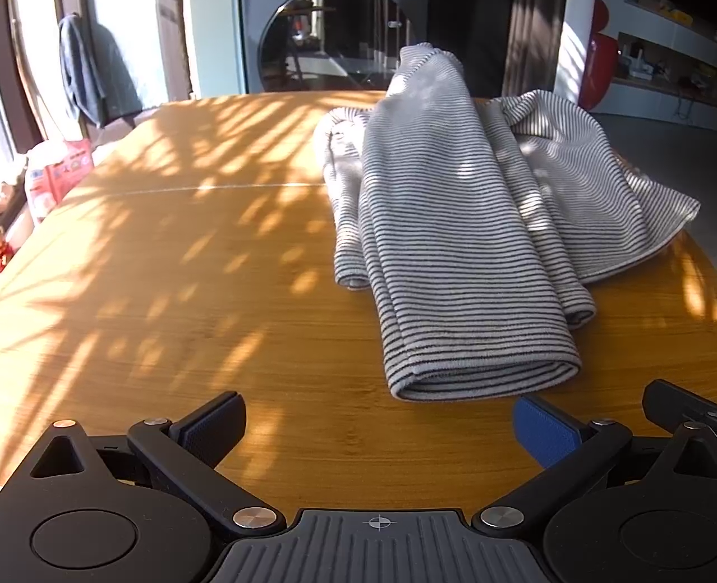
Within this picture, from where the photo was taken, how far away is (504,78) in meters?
1.416

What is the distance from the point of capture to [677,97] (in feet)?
7.001

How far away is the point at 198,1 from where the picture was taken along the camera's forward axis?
39.43 inches

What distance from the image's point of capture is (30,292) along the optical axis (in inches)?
9.43

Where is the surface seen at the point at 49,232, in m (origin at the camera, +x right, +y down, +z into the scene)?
(-0.273, -0.053, 0.294)

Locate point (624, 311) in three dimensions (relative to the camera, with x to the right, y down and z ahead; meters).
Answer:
(0.167, 0.012, 0.226)

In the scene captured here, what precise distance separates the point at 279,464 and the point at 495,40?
160.3 centimetres

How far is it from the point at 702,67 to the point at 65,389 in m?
3.973

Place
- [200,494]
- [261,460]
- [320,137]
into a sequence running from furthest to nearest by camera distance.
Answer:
[320,137] → [261,460] → [200,494]

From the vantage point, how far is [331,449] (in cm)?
16.9

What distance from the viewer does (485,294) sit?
0.200 metres

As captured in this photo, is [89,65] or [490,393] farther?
[89,65]

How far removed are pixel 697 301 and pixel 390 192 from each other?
0.779ft

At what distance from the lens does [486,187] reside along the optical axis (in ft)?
0.864

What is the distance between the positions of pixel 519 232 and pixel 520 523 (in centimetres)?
20.0

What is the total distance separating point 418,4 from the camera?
1137mm

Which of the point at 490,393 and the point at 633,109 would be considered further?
the point at 633,109
